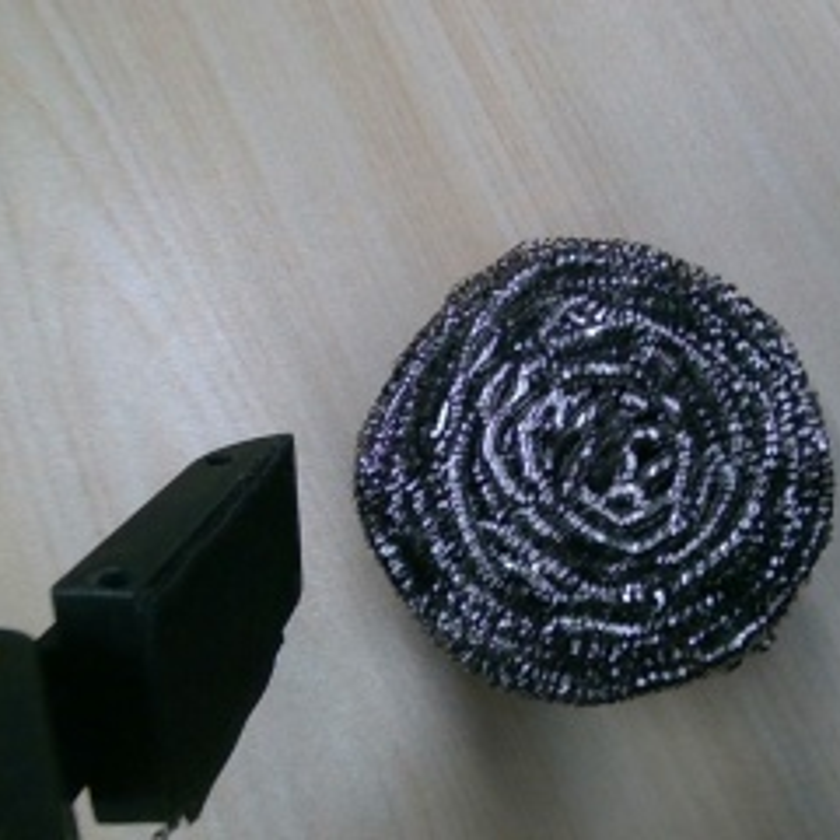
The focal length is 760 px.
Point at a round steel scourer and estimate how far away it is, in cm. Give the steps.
Position in the image: (596, 446)
Opposite edges: (484, 673), (713, 276)
Apparent size = √((713 − 484)² + (673 − 276)²) = 458 px
True size ≈ 5.6 cm
Distance = focal length × true size ÷ apparent size = 760 × 5.6 ÷ 458 = 9.3 cm
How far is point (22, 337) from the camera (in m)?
0.134
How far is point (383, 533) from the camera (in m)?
0.092
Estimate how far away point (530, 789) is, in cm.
12.2
